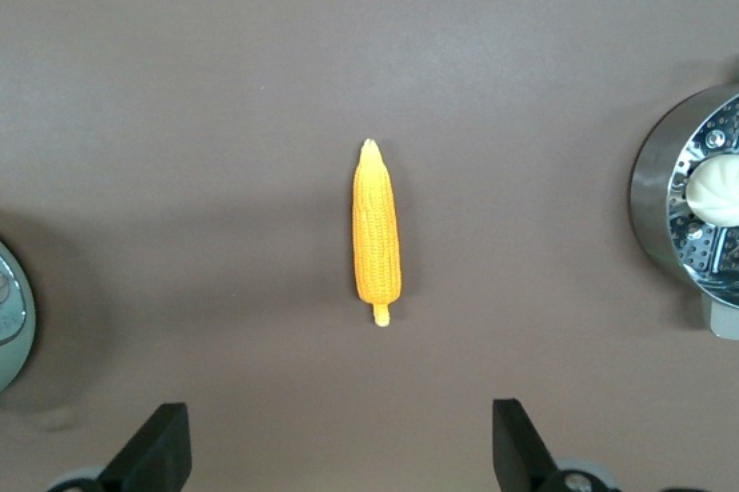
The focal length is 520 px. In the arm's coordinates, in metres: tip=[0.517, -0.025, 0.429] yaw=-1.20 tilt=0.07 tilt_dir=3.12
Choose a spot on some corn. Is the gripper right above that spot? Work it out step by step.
Corn: at (376, 232)
Where the gripper would land: (372, 210)
Offset right in the image ≈ 0.004 m
Offset up in the image ≈ -0.023 m
Image right, in the arm's axes = (cos(yaw), sin(yaw)) = (cos(-1.20), sin(-1.20)) = (0.362, -0.932)
Image up, in the arm's axes = (-sin(yaw), cos(yaw)) = (0.932, 0.362)
Move = offset right × image right + offset up × image up = 0.004 × (0.362, -0.932) + (-0.023) × (0.932, 0.362) = (-0.020, -0.012) m
New position = tip + move = (0.517, -0.025) + (-0.020, -0.012) = (0.497, -0.037) m
Distance to move = √((-0.020)² + (-0.012)²) = 0.023 m
Lined up (within 0.02 m)? 0.023 ≥ 0.02, so no
